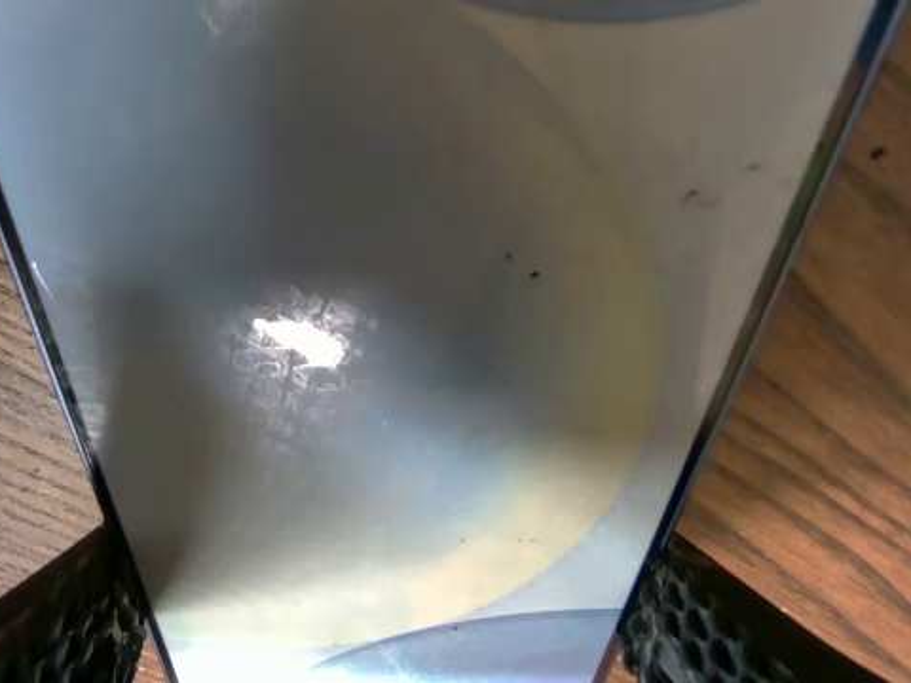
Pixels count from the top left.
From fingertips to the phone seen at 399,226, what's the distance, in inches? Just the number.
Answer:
2.2
